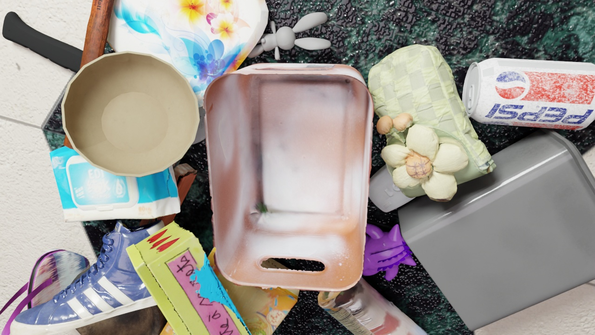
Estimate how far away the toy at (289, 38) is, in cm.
54.7
